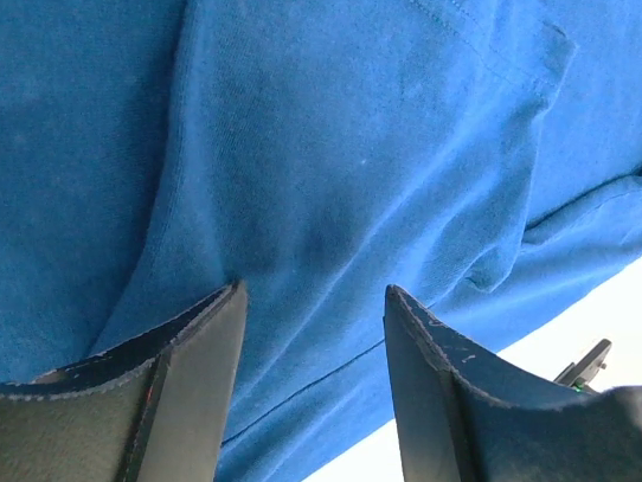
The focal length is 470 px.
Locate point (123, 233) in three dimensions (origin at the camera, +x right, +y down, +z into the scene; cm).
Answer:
(-5.0, -0.2, 11.7)

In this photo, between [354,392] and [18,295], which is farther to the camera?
[354,392]

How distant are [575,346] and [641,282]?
151 millimetres

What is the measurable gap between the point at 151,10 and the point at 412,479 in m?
0.115

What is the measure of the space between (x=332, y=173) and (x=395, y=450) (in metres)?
0.230

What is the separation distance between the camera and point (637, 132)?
0.305 meters

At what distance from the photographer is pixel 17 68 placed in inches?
3.48

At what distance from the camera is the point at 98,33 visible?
9.4 cm

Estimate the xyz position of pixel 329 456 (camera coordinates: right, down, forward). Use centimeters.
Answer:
(0.4, 10.7, 23.0)

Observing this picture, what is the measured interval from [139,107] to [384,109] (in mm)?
76

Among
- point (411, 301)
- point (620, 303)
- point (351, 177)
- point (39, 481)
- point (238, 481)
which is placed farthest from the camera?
point (620, 303)

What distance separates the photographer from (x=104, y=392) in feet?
0.209

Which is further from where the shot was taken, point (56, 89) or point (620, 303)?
point (620, 303)

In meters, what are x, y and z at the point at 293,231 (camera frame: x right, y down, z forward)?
(-0.009, -0.003, 0.145)

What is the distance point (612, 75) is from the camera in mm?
249

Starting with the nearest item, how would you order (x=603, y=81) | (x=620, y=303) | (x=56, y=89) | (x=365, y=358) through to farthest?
(x=56, y=89), (x=365, y=358), (x=603, y=81), (x=620, y=303)

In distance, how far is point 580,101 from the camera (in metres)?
0.239

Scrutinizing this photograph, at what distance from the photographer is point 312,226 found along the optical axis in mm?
149

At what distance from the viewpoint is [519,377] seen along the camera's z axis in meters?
0.077

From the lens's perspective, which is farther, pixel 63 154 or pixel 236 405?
pixel 236 405

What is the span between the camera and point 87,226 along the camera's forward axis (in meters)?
0.111

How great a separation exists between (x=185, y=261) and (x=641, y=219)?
0.392 metres

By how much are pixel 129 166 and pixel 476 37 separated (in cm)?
12.5
